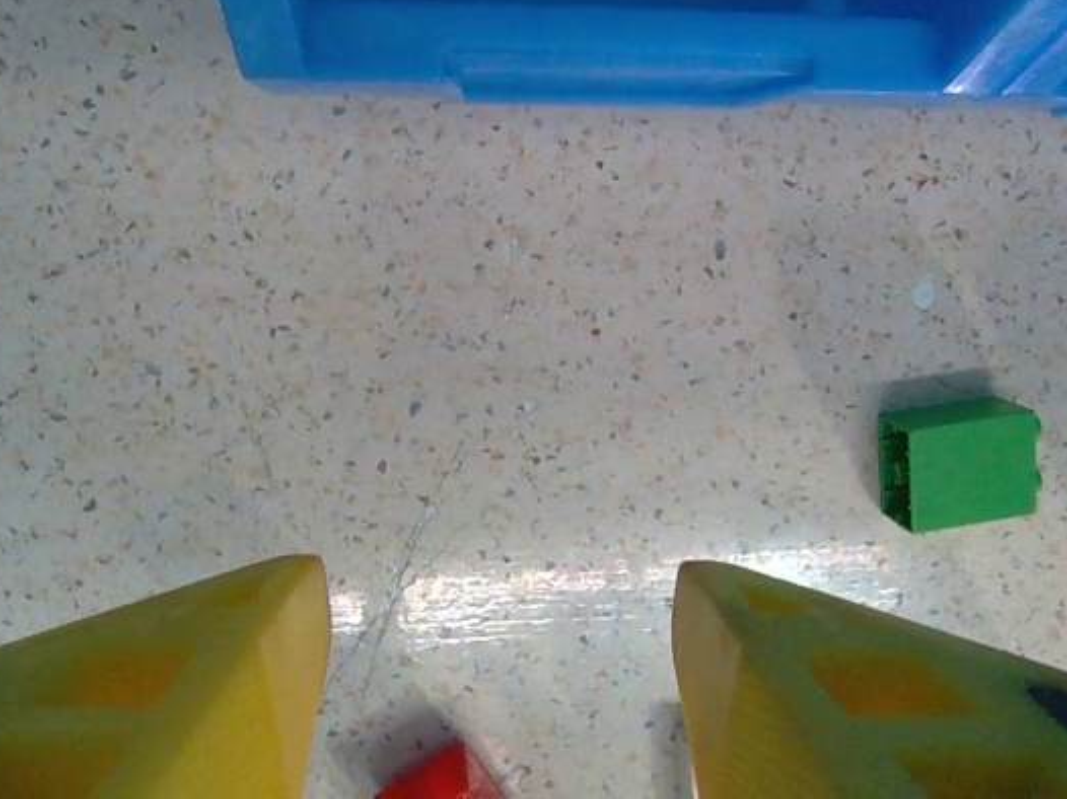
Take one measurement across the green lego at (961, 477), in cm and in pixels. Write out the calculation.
True size ≈ 3.4 cm
Edges: (952, 405), (968, 524)
Size in pixels = √((968 - 952)² + (524 - 405)²) = 120 px
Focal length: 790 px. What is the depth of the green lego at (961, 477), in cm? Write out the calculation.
Distance from the camera = focal length × true size / size in pixels = 790 × 3.4 / 120 = 22.4 cm
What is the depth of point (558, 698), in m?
0.235
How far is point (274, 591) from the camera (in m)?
0.078
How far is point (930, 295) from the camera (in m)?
0.228
